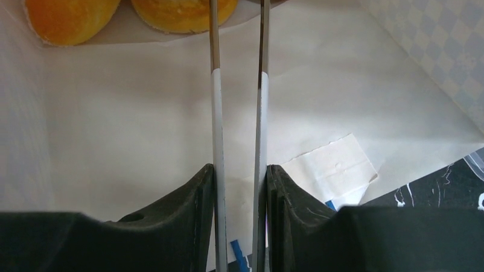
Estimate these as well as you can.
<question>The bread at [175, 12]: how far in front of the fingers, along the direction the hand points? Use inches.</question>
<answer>5.9 inches</answer>
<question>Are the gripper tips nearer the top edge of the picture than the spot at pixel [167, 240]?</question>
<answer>yes</answer>
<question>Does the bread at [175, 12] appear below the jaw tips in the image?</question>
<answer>no</answer>
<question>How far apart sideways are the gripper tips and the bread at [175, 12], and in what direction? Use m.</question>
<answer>0.060 meters to the left</answer>
